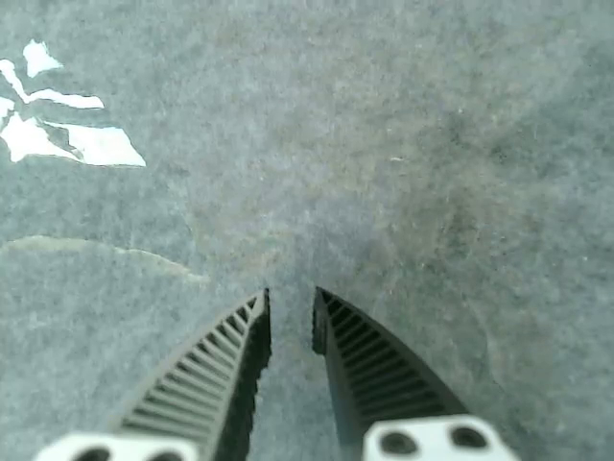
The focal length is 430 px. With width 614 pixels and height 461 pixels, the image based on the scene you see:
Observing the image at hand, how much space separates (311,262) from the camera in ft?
0.523

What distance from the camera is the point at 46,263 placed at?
0.162 m

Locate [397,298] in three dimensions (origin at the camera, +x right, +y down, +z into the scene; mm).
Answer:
(33, 24, 156)

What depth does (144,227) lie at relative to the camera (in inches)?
6.47

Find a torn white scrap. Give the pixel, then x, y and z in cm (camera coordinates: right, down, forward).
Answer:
[72,139], at (-9.3, -3.7, 17.5)

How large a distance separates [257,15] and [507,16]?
107 millimetres

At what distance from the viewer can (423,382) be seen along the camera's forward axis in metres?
0.093

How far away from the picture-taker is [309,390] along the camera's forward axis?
14.8 centimetres

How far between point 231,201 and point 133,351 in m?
0.064

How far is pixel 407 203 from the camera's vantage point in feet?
0.541

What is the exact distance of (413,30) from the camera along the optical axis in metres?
0.185

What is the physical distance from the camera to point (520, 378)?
0.148 meters

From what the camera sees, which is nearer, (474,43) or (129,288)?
(129,288)

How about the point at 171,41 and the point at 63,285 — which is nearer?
the point at 63,285

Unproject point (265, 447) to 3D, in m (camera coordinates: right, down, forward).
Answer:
(-0.013, 0.071, 0.144)

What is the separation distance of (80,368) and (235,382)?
91mm

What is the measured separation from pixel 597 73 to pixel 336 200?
12.1 cm

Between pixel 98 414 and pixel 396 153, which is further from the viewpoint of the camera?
pixel 396 153
